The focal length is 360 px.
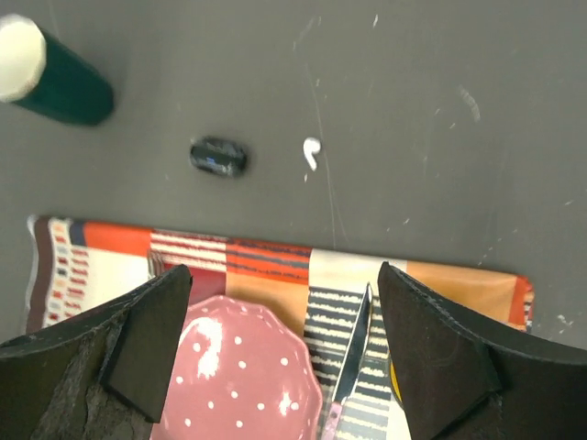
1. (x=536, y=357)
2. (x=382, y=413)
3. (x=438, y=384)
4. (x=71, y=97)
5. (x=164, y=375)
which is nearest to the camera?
(x=536, y=357)

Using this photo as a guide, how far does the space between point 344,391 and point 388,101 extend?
29.8cm

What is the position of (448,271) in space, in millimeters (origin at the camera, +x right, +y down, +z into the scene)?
(143, 45, 329)

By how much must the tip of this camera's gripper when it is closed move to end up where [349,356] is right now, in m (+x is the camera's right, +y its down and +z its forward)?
(0.059, 0.111, 0.203)

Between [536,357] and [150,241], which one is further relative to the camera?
[150,241]

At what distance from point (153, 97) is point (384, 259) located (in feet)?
1.110

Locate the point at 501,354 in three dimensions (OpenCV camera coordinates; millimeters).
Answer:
(38, 24, 65)

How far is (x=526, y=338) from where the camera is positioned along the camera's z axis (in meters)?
0.078

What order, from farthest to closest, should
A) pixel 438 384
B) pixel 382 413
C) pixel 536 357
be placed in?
1. pixel 382 413
2. pixel 438 384
3. pixel 536 357

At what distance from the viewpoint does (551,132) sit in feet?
1.104

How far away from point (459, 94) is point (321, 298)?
24.9 centimetres

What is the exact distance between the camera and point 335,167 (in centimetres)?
38.1

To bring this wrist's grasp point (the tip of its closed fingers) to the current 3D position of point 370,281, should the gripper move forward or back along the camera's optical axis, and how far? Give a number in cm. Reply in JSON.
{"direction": "forward", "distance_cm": 20.4}

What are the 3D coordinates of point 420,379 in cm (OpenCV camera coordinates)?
(3.7, 4.5, 10.2)

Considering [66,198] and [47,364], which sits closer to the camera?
[47,364]

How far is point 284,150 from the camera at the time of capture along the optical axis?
0.396m

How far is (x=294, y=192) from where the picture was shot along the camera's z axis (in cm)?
38.9

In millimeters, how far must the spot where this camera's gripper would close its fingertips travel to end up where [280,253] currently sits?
220

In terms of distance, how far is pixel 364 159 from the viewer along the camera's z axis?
1.231 feet

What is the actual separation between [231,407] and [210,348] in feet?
0.207

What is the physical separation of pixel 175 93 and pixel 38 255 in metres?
0.270

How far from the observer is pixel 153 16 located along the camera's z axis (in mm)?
457

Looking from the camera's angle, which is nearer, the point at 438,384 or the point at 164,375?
the point at 438,384

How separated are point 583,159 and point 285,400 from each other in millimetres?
364

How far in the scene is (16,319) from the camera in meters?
0.457

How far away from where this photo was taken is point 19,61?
35.5 cm

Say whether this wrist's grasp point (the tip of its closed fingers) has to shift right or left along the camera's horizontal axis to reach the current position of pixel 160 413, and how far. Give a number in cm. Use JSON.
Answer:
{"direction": "left", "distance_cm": 3.9}
